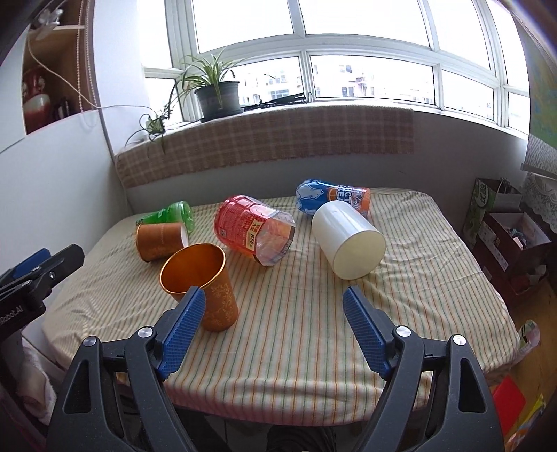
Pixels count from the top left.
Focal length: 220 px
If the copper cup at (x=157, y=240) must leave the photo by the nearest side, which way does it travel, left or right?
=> left
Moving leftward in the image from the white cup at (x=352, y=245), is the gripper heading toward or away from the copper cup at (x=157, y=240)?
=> toward
